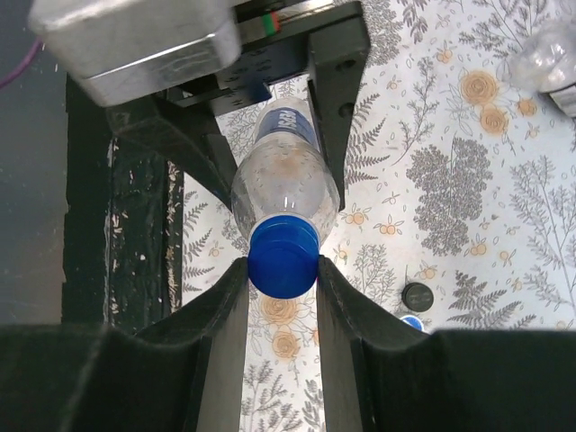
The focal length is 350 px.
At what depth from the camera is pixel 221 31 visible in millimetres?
81

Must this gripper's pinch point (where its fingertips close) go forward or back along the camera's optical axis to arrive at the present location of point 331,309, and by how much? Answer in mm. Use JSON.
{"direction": "back", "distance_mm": 57}

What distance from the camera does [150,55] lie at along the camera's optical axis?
8.1 cm

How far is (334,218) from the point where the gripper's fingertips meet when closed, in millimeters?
55

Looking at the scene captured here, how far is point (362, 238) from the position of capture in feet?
1.255

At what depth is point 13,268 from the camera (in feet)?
1.351

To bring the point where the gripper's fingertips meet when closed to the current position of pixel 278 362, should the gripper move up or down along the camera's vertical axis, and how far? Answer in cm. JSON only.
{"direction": "down", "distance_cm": 13.2}

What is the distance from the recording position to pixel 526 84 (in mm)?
381

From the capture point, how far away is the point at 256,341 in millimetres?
380

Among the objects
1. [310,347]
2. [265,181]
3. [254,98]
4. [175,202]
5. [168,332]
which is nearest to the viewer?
[168,332]

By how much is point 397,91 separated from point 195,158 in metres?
0.302

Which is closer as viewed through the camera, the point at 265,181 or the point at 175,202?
the point at 265,181

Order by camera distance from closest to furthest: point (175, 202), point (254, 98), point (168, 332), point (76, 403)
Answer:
point (76, 403) → point (168, 332) → point (254, 98) → point (175, 202)

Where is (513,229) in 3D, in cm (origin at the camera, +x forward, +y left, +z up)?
(37.1, -23.8, -1.1)

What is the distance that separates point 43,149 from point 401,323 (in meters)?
0.484

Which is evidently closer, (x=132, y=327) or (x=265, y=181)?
(x=265, y=181)

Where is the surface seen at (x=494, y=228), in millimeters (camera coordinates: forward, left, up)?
(373, -219, -9)

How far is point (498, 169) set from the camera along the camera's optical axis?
1.242 feet

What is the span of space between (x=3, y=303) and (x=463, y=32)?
61.7 cm

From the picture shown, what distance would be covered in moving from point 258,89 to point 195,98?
3.4cm

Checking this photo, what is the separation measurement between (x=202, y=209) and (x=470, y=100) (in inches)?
12.69

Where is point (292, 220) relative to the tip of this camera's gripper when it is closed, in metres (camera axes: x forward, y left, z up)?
(0.000, -0.003, 0.019)

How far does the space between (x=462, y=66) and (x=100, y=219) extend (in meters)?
0.450

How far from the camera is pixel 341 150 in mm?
186

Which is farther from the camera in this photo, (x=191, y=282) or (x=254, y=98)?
(x=191, y=282)

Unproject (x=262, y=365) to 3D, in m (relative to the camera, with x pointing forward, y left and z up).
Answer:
(0.377, 0.028, -0.156)

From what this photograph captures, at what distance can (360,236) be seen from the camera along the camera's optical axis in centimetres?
38.3
